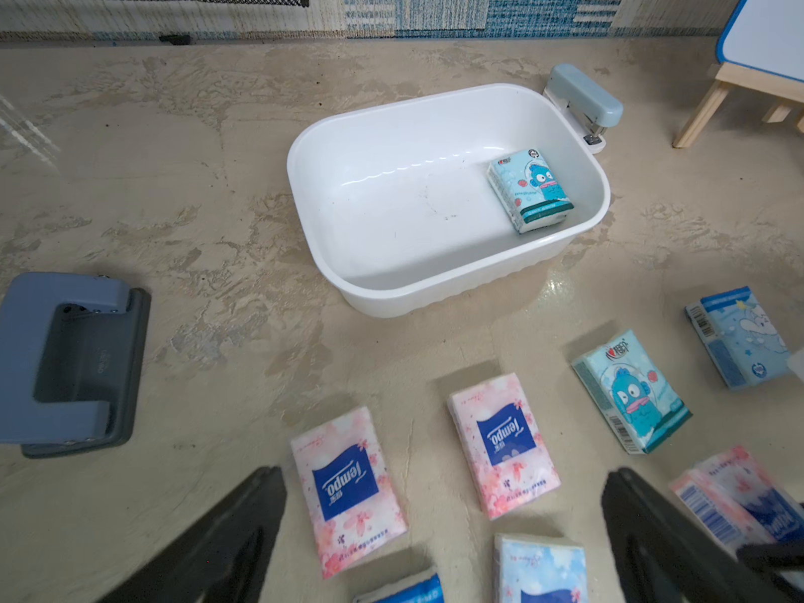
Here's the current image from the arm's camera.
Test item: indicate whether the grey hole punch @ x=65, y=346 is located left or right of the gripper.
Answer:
left
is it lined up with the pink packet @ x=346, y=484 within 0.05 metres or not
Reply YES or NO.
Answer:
NO
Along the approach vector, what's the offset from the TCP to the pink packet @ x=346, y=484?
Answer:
approximately 0.066 metres
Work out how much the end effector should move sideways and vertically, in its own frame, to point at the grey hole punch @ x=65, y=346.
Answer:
left by 0.258 metres and down by 0.046 metres
